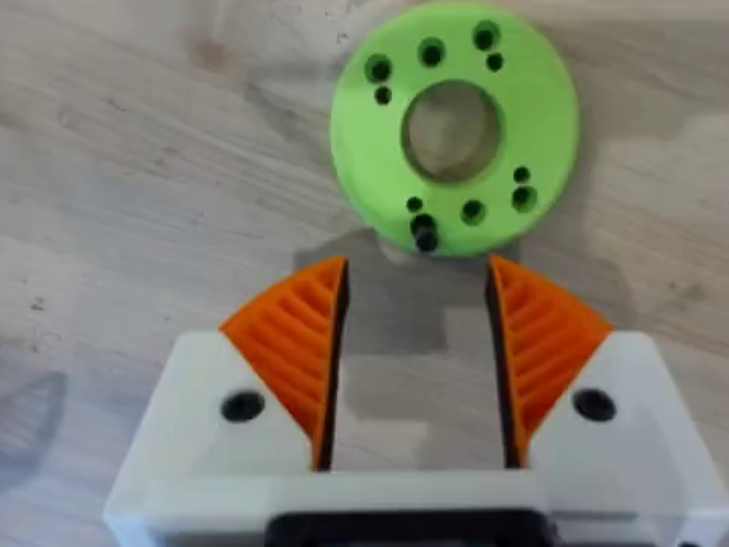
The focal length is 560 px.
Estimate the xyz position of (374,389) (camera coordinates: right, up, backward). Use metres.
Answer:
(0.005, -0.053, -0.255)

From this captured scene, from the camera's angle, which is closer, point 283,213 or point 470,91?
point 470,91

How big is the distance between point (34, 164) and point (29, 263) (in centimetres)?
4.4

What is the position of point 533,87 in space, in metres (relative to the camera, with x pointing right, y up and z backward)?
(0.061, 0.067, -0.196)

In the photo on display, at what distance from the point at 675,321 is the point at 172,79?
0.233 metres

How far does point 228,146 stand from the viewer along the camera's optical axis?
0.758ft

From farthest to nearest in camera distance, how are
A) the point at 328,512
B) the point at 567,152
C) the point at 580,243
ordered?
the point at 580,243 → the point at 567,152 → the point at 328,512

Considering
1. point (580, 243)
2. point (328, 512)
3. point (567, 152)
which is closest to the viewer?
point (328, 512)

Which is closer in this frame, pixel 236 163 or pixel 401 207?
pixel 401 207

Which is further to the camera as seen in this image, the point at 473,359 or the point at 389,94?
the point at 473,359

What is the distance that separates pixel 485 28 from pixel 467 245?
80 millimetres

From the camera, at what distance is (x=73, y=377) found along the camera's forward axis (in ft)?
0.877

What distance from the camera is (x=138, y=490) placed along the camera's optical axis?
0.374ft

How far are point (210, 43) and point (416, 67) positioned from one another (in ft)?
0.274

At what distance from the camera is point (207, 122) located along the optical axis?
22.9 cm

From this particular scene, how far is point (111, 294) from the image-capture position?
0.254m

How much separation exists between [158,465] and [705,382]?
22.9cm

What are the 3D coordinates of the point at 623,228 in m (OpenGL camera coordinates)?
(0.108, 0.019, -0.225)

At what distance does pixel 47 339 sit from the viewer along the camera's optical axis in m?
0.263

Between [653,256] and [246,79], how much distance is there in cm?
18.2

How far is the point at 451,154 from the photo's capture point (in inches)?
8.70

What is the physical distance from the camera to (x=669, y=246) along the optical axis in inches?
8.85

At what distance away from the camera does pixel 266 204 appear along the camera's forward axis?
0.774ft
